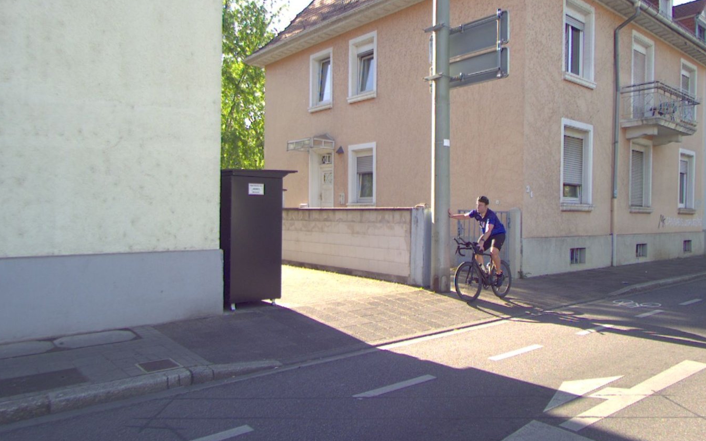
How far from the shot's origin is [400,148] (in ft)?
49.5

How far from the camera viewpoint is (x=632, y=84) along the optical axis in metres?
15.8

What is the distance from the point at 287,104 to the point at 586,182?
35.6ft

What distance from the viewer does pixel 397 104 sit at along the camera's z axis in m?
15.2

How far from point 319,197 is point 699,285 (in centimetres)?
1149

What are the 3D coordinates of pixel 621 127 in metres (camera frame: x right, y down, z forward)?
(7.89, -2.63, 15.36)

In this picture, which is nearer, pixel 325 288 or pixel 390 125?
pixel 325 288

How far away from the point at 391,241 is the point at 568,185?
253 inches

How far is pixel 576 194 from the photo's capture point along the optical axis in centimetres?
1420

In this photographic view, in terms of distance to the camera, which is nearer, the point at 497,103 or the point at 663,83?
the point at 497,103

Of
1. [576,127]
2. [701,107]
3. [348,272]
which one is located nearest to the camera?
[348,272]

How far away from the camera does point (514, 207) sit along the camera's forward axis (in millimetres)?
12055

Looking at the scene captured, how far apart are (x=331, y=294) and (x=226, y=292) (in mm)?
1877

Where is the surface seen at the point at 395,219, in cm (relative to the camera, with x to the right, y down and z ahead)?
(85, -2, 1049)

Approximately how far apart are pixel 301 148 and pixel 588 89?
944cm

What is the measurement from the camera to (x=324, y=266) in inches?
486

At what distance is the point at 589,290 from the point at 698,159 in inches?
498

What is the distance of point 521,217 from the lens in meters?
12.0

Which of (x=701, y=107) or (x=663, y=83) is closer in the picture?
(x=663, y=83)

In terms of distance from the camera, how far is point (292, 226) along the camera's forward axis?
43.8 ft

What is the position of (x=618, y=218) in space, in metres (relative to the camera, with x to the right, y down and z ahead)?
(7.66, -0.06, 15.11)

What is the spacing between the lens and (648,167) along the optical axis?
17050mm

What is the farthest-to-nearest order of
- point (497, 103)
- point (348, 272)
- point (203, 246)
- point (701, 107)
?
1. point (701, 107)
2. point (497, 103)
3. point (348, 272)
4. point (203, 246)
